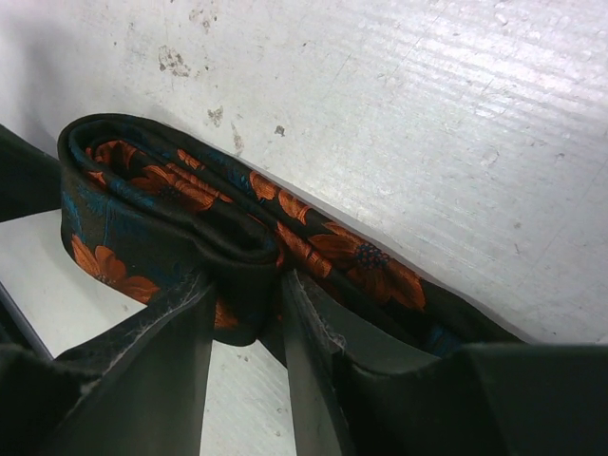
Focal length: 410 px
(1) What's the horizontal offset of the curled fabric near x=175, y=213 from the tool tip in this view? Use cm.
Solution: 2.6cm left.
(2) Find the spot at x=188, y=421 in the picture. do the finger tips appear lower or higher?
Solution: The finger tips are higher in the picture.
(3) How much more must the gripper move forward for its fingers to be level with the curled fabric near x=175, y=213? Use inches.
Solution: About 0.6in, forward only.
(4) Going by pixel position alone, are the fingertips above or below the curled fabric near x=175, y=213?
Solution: The fingertips appear below the curled fabric near x=175, y=213 in the 2D image.
